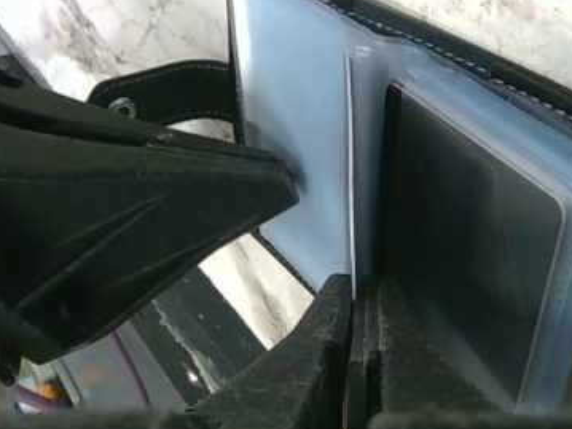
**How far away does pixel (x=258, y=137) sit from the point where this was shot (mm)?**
Roughly 211 millimetres.

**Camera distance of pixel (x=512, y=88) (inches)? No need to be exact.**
Roughly 5 inches.

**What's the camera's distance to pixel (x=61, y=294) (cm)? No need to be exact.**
Roughly 20 centimetres.

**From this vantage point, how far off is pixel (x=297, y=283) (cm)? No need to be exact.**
Roughly 24 centimetres.

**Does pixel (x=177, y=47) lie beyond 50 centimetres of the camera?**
Nope.

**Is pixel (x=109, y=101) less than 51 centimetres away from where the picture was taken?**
Yep.

